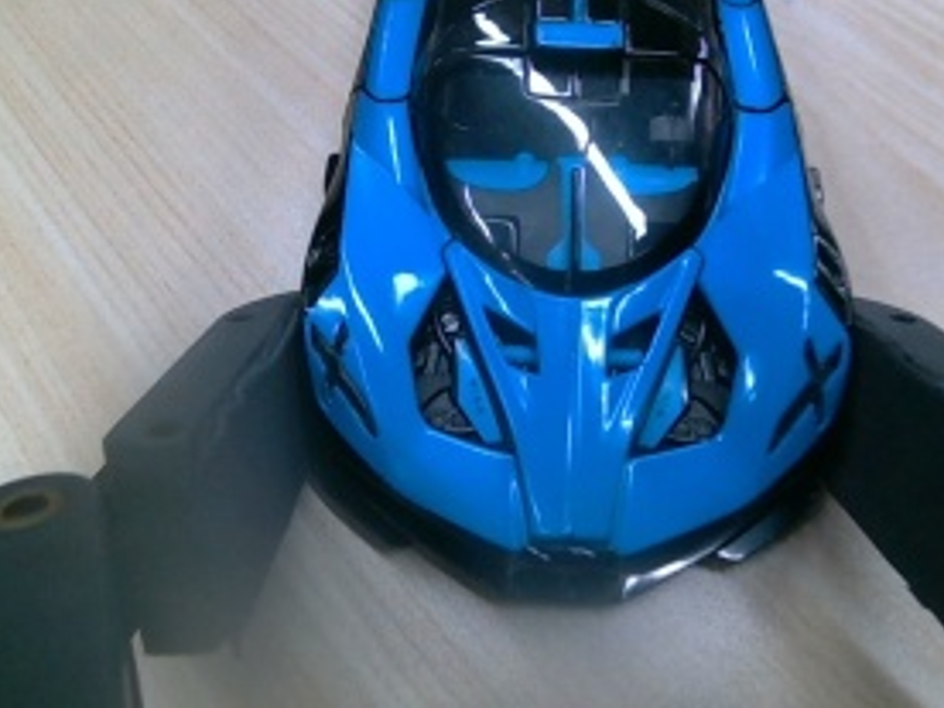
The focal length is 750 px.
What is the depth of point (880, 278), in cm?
11.7
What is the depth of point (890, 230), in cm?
12.2
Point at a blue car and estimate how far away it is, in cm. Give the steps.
Location: (579, 309)
Edges: (312, 242), (832, 242)
Size in the image = 832 − 312 = 520 px
Physical size ≈ 5.8 cm
Depth = focal length × physical size ÷ size in the image = 750 × 5.8 ÷ 520 = 8.4 cm
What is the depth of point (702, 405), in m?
0.077
